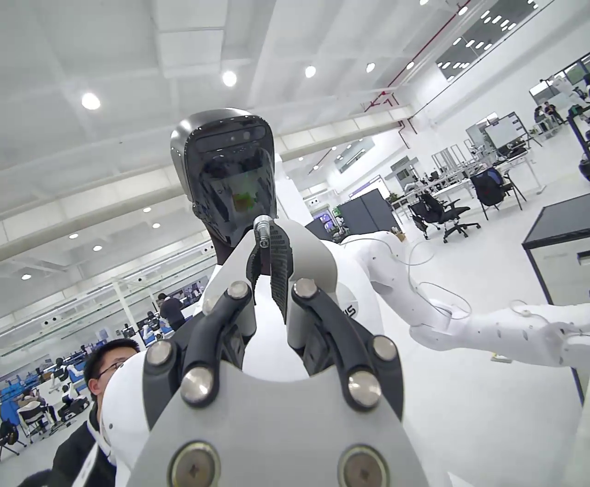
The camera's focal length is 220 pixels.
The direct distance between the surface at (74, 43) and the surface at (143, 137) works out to 169 centimeters.
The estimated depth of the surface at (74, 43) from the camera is 251 centimeters.
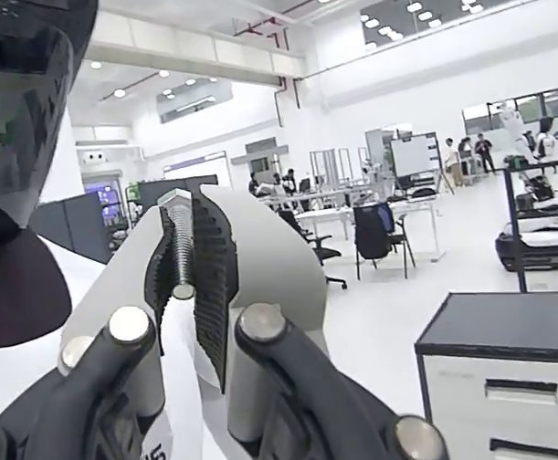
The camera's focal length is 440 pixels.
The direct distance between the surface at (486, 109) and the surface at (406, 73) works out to 131 centimeters.
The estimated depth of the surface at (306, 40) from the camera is 774 centimeters.
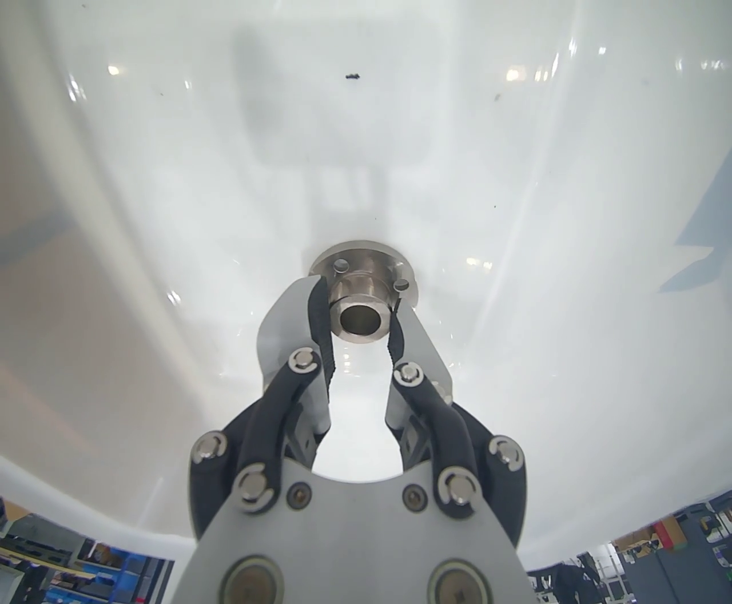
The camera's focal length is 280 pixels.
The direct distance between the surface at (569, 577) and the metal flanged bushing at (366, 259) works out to 463 centimeters.
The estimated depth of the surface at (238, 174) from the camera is 11 centimeters.
